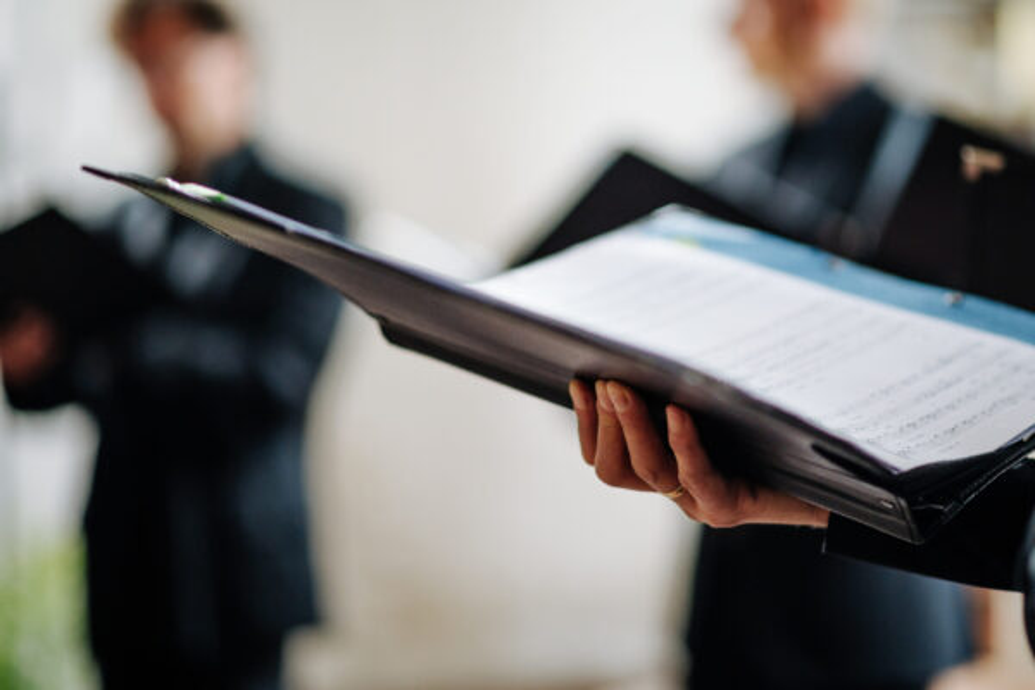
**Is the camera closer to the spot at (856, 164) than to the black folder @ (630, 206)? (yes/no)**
no

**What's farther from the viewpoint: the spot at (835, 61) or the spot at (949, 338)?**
the spot at (835, 61)

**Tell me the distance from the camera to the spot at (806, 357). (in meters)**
1.32m

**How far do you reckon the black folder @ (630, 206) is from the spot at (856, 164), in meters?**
0.79m

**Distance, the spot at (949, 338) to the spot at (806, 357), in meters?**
0.13m

